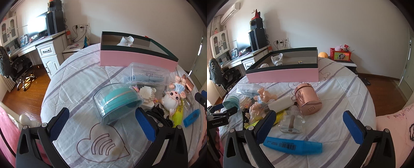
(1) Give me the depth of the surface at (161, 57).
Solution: 181 millimetres.
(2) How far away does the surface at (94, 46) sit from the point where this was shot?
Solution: 317 millimetres.
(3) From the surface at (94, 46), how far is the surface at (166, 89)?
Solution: 314 millimetres.
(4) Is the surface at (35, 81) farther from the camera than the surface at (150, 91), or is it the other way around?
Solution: The surface at (35, 81).
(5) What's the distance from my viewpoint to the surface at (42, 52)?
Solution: 793 millimetres.
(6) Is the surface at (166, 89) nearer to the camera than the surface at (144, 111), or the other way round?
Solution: The surface at (144, 111).
